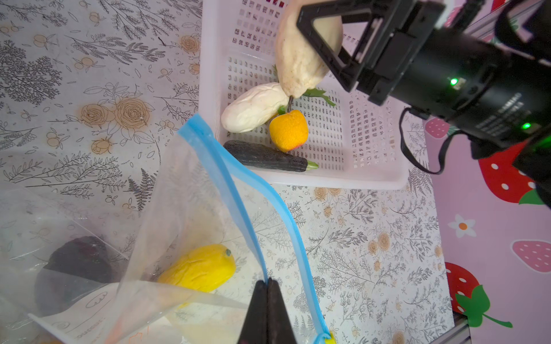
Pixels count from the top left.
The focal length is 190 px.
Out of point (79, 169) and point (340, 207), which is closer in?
It's point (79, 169).
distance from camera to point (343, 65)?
Somewhere near 0.164 m.
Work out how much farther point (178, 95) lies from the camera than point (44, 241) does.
0.079 m.
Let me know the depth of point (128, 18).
Close to 0.279 m.
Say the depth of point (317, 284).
0.357 m.
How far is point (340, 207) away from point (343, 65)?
About 0.295 m, straight-line.
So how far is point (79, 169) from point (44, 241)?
Estimated: 0.081 m.
